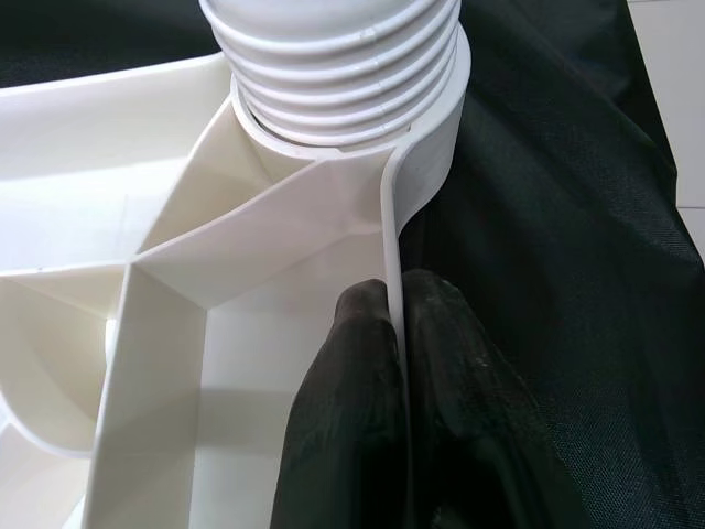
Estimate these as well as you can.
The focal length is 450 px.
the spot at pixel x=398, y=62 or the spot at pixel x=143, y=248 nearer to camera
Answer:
the spot at pixel x=398, y=62
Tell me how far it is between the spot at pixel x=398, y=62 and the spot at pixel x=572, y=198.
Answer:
about 8.4 centimeters
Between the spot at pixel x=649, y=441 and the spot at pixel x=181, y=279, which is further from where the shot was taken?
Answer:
the spot at pixel x=181, y=279
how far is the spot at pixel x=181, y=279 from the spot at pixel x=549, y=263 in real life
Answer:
about 11.0 centimeters
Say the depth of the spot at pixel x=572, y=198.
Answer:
about 14.2 centimeters
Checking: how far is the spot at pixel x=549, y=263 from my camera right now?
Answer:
about 13.2 centimeters
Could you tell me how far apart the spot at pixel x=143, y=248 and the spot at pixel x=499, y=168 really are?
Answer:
about 11.4 centimeters
